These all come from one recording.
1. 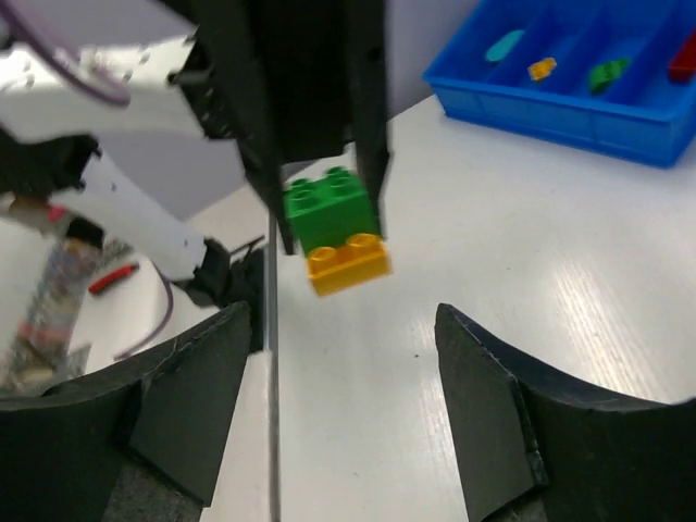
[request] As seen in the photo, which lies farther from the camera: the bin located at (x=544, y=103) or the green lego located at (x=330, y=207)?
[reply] The bin is the more distant one.
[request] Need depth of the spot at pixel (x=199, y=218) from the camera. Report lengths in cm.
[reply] 94.4cm from the camera.
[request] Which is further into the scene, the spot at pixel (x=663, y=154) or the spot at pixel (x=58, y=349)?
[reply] The spot at pixel (x=58, y=349) is deeper.
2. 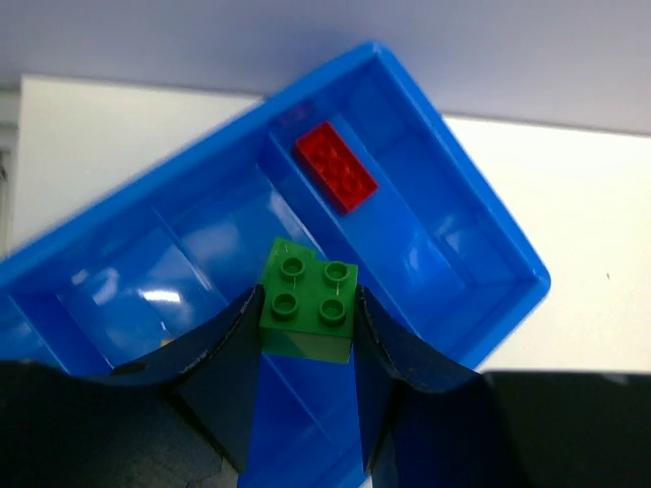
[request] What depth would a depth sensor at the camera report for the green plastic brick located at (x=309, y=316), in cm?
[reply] Maybe 13.4cm.
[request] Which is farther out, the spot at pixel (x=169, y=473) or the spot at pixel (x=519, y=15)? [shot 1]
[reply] The spot at pixel (x=519, y=15) is farther.
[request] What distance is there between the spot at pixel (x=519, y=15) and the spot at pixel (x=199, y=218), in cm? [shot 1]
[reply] roughly 72.4cm
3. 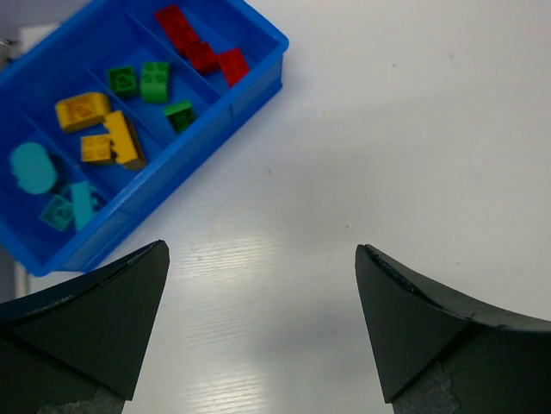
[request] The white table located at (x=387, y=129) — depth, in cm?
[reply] About 43.1cm from the camera.
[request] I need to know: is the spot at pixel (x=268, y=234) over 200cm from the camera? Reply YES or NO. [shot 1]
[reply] NO
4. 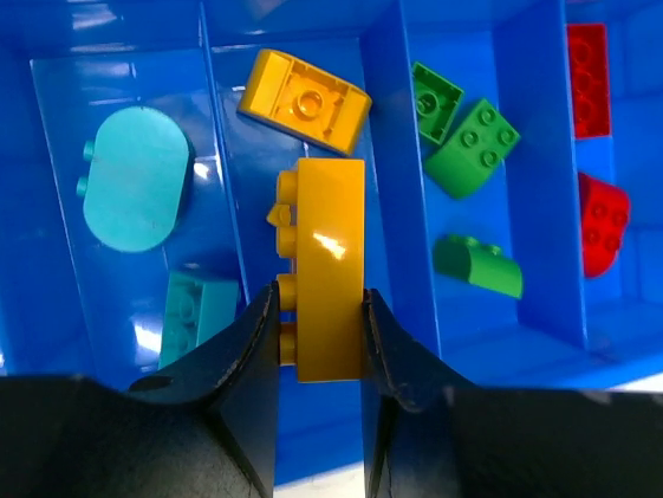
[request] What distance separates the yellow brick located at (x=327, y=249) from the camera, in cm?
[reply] 12.9cm or so.
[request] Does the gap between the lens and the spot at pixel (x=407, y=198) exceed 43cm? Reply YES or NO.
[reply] NO
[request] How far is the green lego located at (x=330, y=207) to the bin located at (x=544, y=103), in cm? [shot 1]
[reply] It's about 43.6cm.
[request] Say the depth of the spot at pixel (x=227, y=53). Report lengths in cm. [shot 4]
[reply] 23.2cm.
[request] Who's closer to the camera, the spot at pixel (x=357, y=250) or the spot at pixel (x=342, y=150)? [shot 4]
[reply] the spot at pixel (x=357, y=250)
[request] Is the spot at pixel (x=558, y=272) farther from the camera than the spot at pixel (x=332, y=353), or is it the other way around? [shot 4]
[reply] The spot at pixel (x=558, y=272).
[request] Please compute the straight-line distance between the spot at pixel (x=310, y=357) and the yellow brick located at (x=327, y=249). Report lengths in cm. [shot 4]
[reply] The distance is about 3.1cm.
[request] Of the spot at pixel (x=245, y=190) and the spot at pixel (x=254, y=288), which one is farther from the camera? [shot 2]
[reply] The spot at pixel (x=245, y=190) is further.
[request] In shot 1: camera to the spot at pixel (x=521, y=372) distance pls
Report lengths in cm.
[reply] The depth is 8.5cm.
